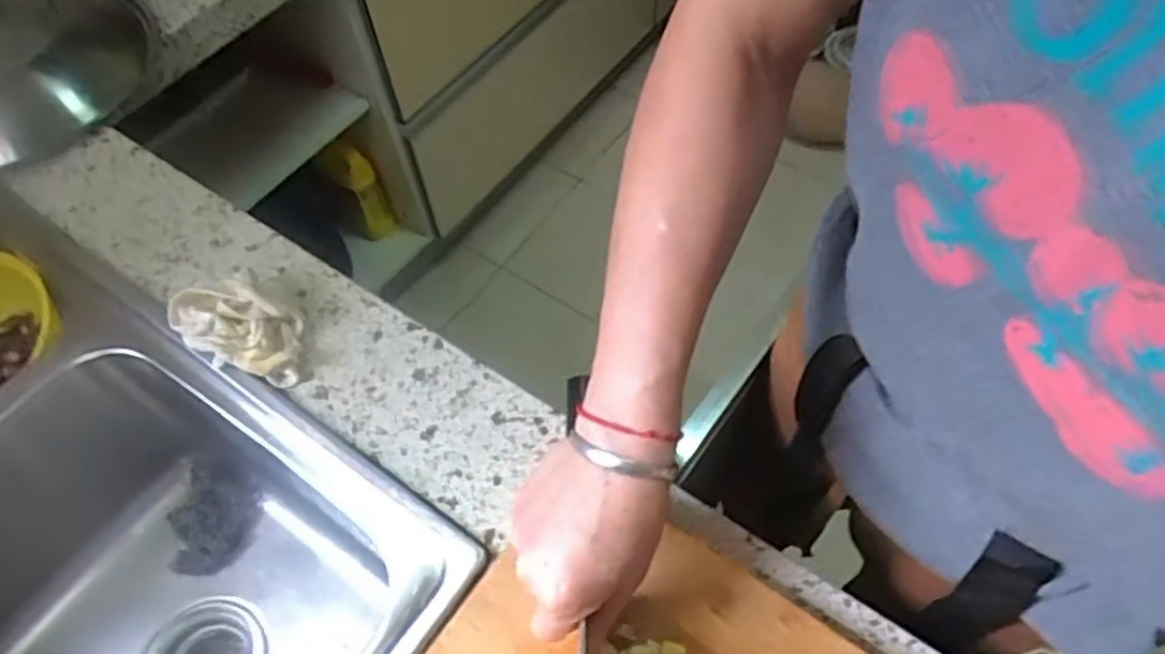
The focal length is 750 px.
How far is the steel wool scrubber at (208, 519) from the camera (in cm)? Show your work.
Opposite edges: (204, 463), (204, 576)
Physical size ≈ 10.9 cm
Size in the image = 576 - 463 = 113 px
Depth = focal length * physical size / size in the image = 750 * 10.9 / 113 = 72.3 cm
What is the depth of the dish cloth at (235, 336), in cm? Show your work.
Opposite edges: (167, 321), (305, 321)
Physical size ≈ 10.7 cm
Size in the image = 305 - 167 = 138 px
Depth = focal length * physical size / size in the image = 750 * 10.7 / 138 = 58.2 cm
